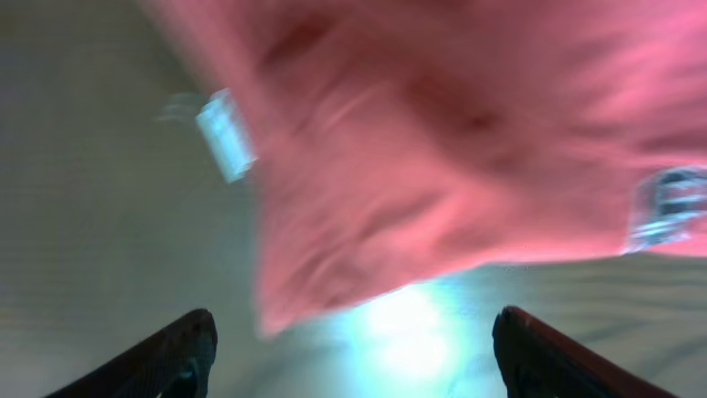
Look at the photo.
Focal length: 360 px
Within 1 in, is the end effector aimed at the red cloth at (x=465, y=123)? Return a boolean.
false
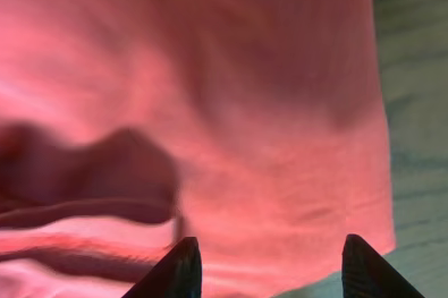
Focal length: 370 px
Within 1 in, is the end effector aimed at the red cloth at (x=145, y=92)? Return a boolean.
false
